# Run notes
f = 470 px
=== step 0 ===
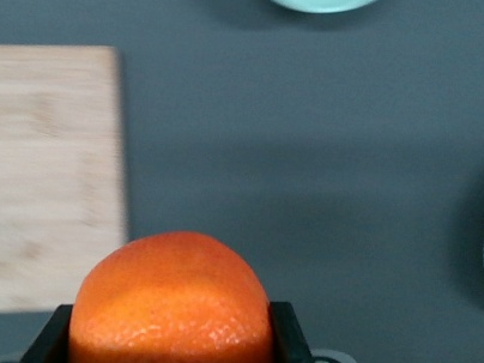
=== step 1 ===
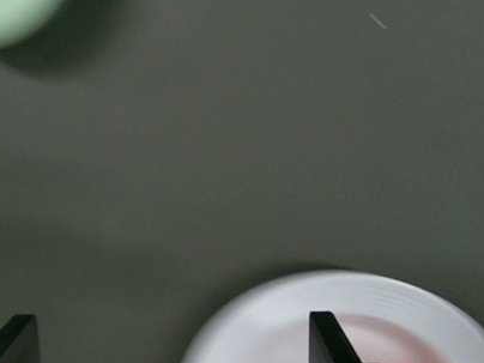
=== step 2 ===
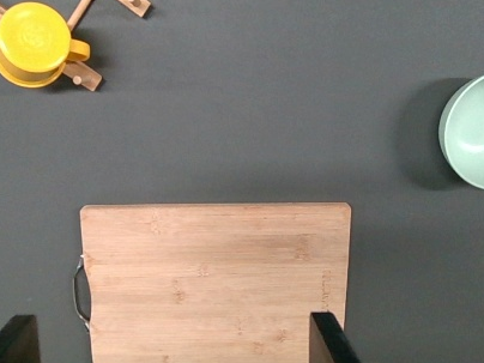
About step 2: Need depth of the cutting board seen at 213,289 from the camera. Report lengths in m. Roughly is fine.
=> 0.59 metres
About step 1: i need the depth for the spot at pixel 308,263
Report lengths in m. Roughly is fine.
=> 0.33 metres
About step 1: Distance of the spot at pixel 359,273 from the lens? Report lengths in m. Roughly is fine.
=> 0.31 metres
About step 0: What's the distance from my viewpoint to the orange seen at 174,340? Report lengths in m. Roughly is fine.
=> 0.13 metres
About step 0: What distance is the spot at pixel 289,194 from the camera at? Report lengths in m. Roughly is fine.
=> 0.43 metres
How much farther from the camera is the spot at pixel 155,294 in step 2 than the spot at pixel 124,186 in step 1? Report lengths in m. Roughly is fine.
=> 0.25 metres
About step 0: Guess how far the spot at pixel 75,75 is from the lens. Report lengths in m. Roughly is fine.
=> 0.35 metres
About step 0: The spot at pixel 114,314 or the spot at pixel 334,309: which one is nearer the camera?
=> the spot at pixel 114,314
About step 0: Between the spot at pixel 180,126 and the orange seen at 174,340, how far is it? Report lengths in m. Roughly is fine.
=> 0.28 metres
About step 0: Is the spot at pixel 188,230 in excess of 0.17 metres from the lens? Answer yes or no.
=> yes
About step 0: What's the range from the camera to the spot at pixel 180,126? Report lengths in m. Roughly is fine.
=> 0.39 metres
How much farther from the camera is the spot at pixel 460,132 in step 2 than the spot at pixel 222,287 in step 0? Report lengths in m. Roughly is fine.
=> 0.42 metres
